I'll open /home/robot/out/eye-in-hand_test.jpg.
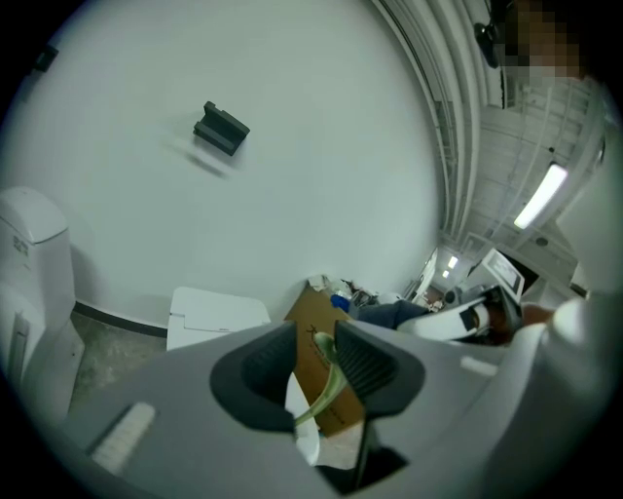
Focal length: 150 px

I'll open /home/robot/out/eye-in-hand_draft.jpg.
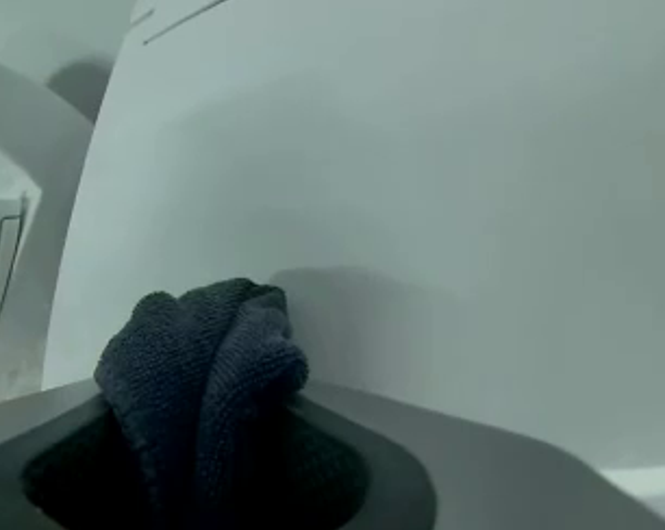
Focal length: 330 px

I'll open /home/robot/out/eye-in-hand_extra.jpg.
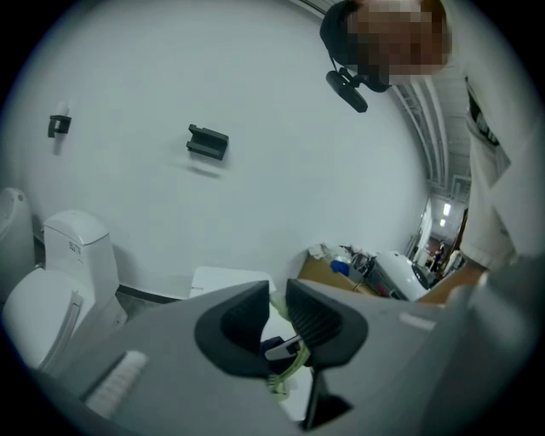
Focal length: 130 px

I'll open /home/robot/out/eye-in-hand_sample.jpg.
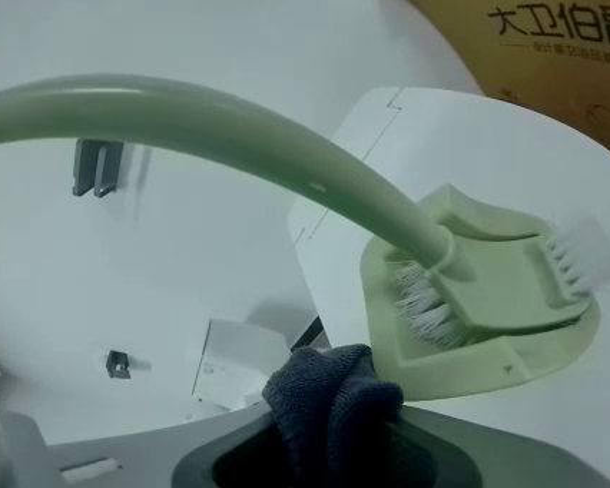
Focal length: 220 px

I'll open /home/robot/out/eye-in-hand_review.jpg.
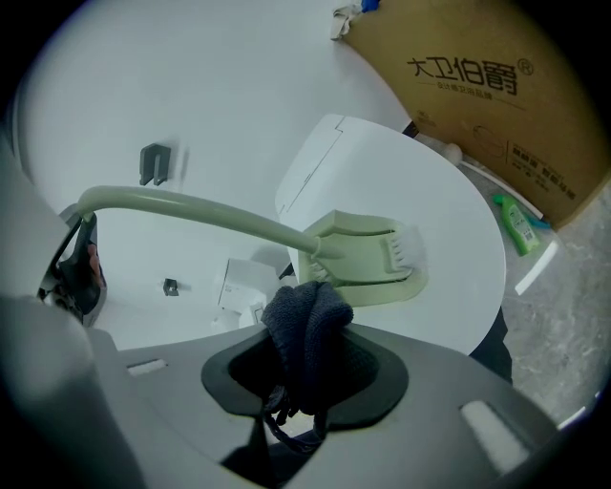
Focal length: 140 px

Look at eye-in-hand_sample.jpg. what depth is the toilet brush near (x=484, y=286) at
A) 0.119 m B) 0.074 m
B

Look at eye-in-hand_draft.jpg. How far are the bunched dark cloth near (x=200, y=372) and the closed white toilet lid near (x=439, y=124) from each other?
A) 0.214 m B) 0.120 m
B

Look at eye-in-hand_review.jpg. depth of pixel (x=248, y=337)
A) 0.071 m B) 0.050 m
A

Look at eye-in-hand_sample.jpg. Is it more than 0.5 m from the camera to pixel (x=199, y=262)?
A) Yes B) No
A

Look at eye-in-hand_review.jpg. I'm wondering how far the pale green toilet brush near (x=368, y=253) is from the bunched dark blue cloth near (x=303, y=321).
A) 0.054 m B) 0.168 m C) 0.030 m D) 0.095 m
D

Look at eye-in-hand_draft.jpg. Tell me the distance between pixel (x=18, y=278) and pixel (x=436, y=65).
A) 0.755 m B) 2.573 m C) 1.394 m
A

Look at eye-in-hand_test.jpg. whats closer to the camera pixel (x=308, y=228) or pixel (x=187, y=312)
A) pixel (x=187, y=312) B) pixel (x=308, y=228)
A

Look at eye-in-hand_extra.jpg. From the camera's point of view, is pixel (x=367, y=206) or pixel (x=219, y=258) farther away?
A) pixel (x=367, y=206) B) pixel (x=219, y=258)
A

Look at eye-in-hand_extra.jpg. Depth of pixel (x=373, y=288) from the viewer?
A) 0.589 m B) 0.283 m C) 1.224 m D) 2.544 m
A

